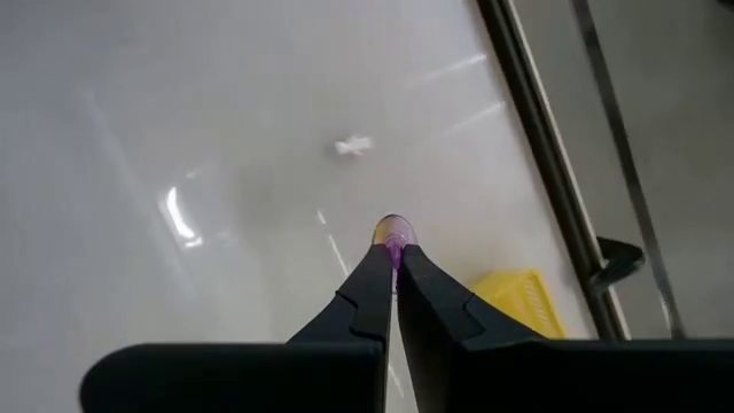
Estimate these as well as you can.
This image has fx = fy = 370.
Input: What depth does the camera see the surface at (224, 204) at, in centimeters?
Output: Its depth is about 32.0 centimeters.
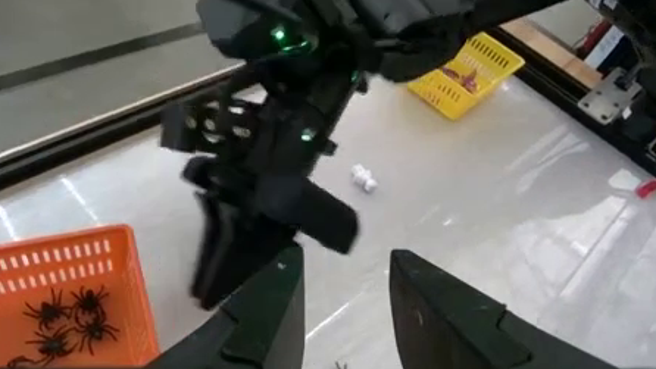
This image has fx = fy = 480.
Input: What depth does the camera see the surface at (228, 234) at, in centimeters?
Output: Its depth is about 30.6 centimeters.
